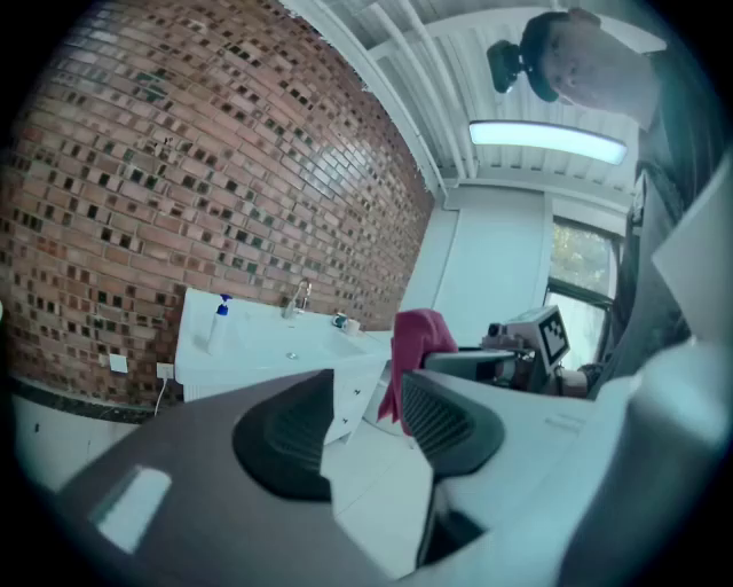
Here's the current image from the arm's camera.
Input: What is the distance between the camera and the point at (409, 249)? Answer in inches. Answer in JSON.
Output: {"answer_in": 73.0}
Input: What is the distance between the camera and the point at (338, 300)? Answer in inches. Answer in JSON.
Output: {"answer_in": 49.6}
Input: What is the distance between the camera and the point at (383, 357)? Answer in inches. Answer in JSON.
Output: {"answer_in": 37.1}
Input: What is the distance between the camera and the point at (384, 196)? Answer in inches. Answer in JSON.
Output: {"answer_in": 52.2}
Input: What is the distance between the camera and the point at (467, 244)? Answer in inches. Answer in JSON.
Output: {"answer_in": 68.4}
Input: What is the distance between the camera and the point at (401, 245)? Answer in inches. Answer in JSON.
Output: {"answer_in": 67.5}
